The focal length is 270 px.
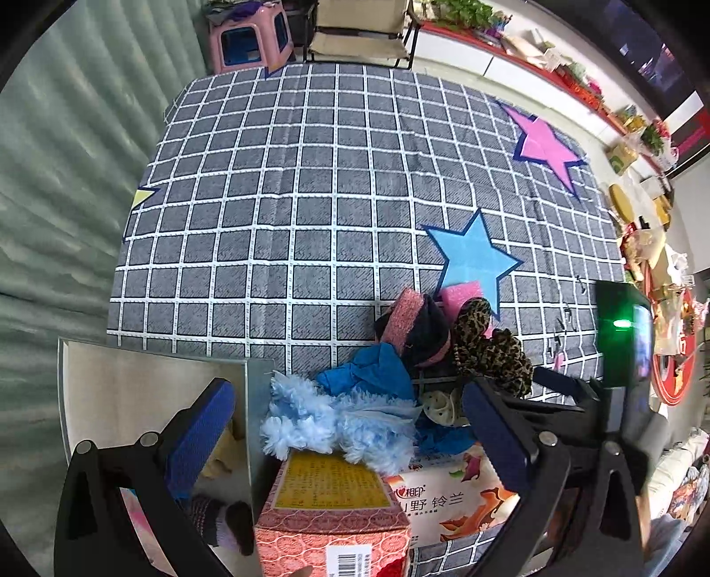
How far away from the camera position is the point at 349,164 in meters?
0.288

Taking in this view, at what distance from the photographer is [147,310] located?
24.0cm

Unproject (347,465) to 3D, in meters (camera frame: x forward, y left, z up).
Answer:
(0.174, 0.001, -0.120)

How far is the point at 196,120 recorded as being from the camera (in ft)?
0.941

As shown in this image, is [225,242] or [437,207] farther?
[437,207]

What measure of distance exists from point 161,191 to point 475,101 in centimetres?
48.8

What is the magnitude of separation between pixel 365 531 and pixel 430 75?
1.799 ft

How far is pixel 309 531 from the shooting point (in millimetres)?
91

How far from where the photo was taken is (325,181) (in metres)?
0.279

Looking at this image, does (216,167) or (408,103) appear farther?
(408,103)

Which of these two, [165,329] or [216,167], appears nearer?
[165,329]

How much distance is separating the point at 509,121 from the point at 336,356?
463 millimetres

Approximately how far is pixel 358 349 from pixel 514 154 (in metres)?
0.368

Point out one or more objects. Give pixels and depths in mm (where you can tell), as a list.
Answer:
- checked cloth [310,199]: 275 mm
- pink-and-black knit [412,323]: 221 mm
- striped sock [218,519]
- blue cloth [368,373]: 224 mm
- pink foam block [461,294]
- printed carton [448,501]: 169 mm

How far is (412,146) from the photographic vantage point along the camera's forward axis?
30.2cm

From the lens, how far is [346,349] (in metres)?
0.250

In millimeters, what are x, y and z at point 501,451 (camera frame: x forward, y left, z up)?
(71, -51, -50)

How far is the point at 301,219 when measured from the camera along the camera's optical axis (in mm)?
272
